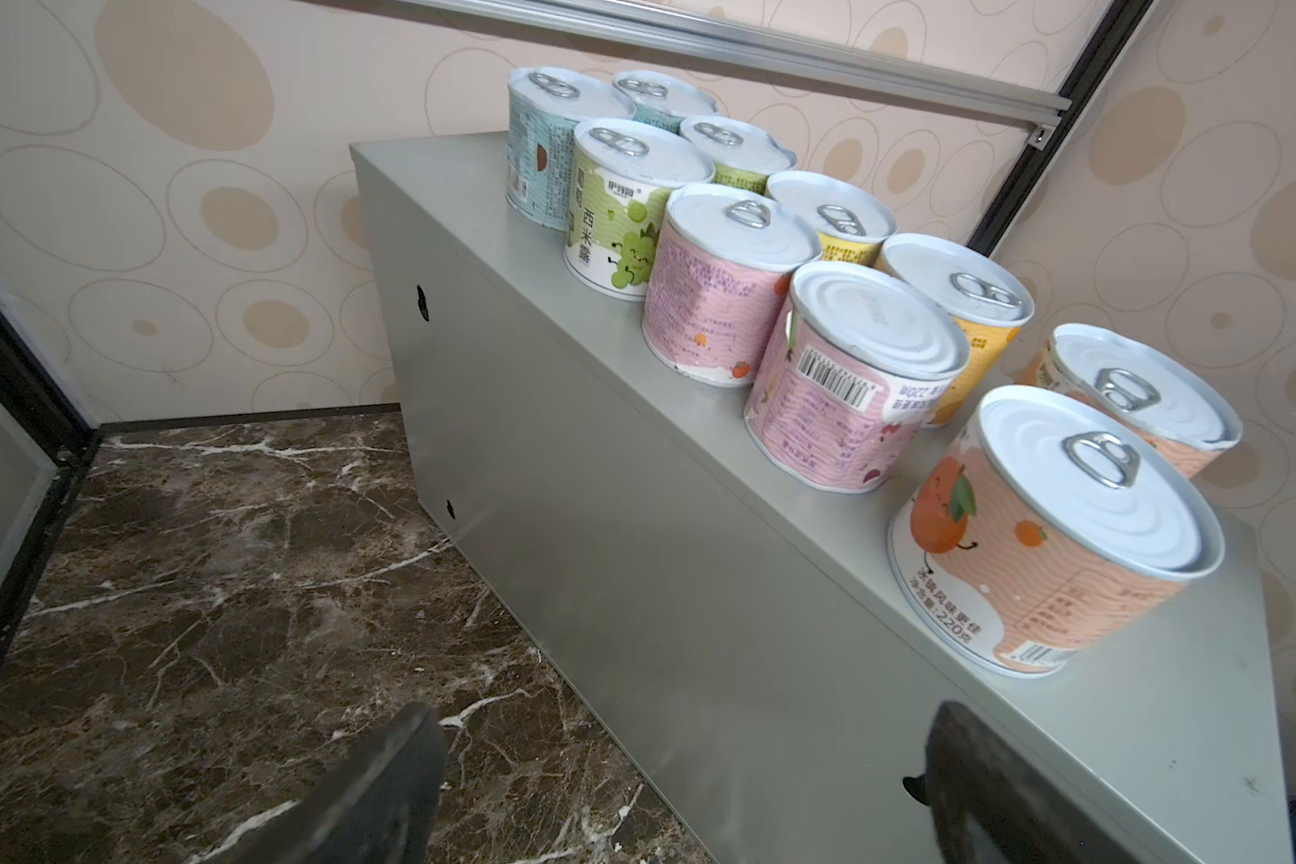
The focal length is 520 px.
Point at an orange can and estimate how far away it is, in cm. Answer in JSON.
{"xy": [1054, 529], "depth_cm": 14.6}
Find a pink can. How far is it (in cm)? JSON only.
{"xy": [865, 353], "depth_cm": 18.0}
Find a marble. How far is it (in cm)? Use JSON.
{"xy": [256, 599], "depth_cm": 47.0}
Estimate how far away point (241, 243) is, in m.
0.508
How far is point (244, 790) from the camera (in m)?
0.383
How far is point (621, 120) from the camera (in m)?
0.290
